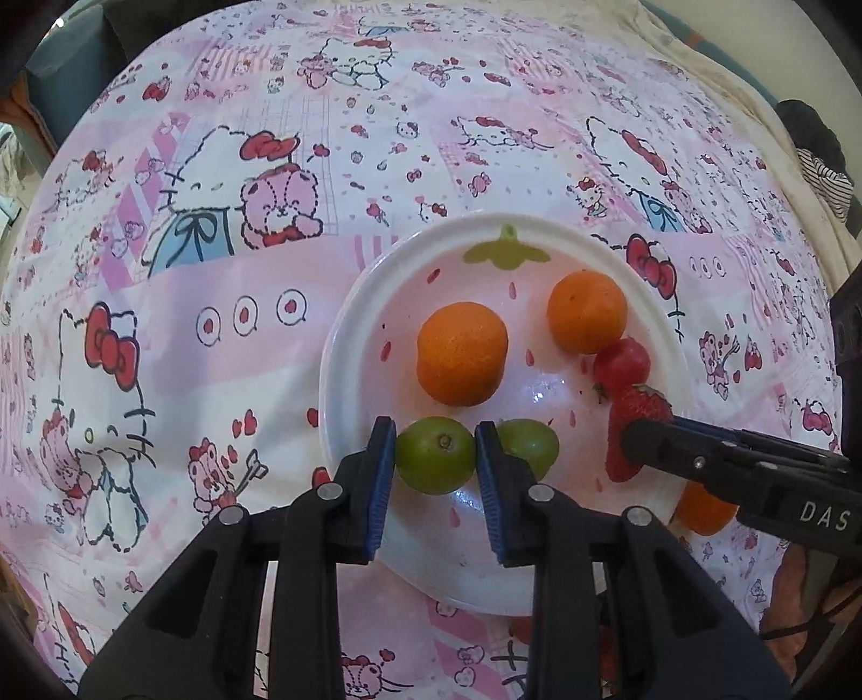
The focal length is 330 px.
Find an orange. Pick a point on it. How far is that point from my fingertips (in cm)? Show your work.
Where the fingertips would meet: at (432, 432), depth ≈ 13.1 cm
Orange: at (462, 343), depth ≈ 12.5 cm
Ahead = object depth − fingertip depth = 12.5 − 13.1 = -0.6 cm
Right of the fingertips ≈ 1.1 cm
Down from the fingertips ≈ -3.6 cm
Straight-line distance = √(ahead² + right² + down²) = √((-0.6)² + 1.1² + (-3.6)²) = 3.8 cm
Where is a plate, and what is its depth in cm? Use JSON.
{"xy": [435, 538], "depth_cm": 12.3}
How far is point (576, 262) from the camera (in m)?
0.176
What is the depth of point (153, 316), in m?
0.117
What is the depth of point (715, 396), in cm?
17.4
